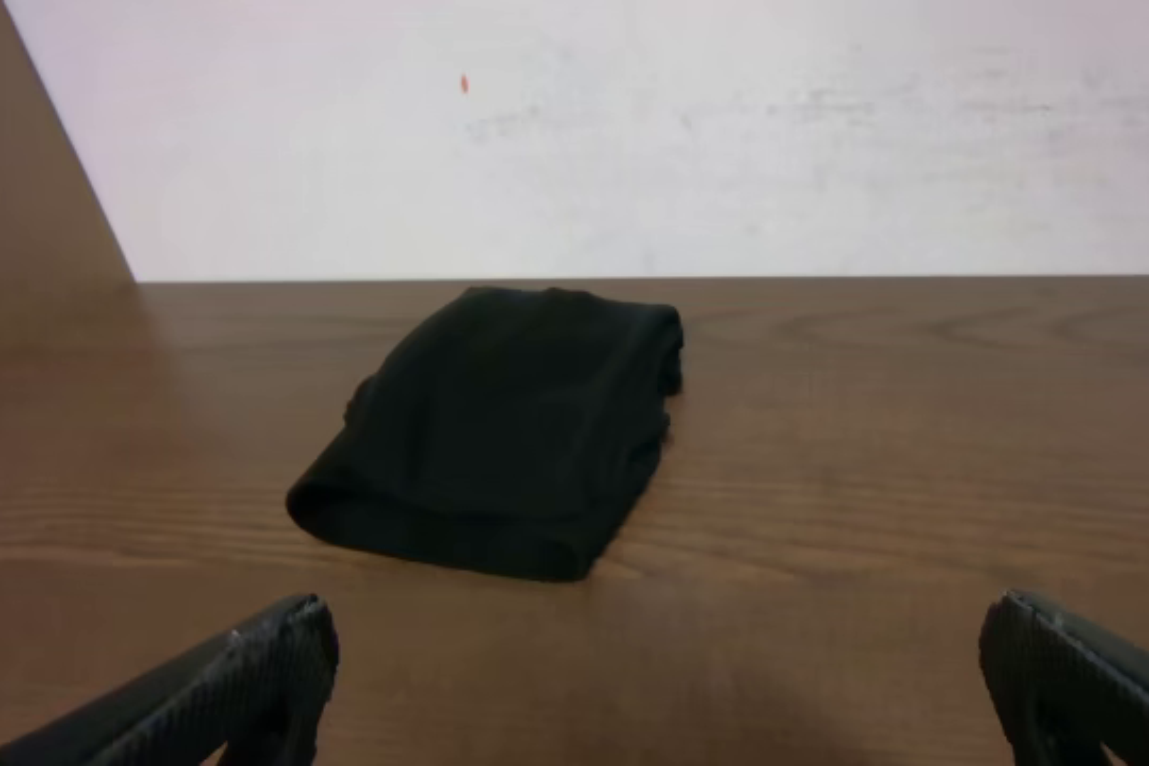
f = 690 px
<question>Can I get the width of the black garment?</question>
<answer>16.7 centimeters</answer>
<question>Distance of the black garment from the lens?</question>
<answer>33.6 centimeters</answer>
